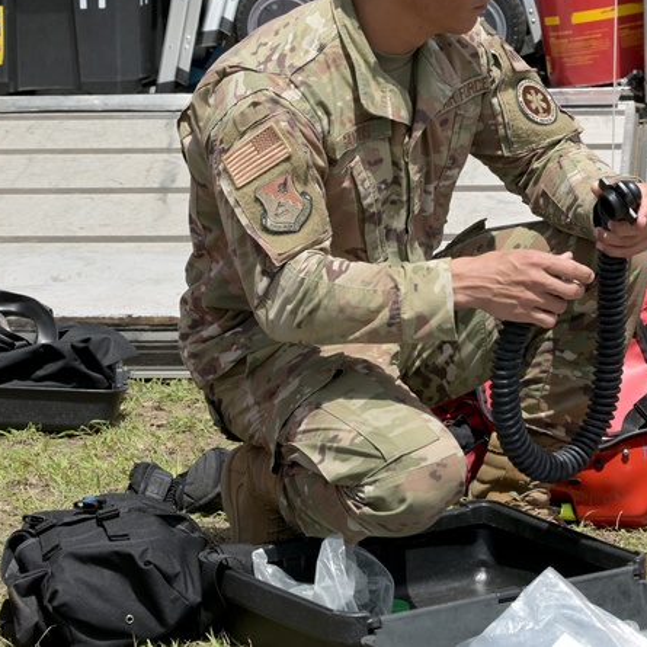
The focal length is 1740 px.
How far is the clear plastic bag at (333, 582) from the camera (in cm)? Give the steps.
Edge pixels: (253, 552), (392, 609)
Real size ≈ 26.2 cm
Apparent size = √((392 − 253)² + (609 − 552)²) = 150 px
Depth = focal length × real size / apparent size = 1740 × 26.2 / 150 = 303.9 cm
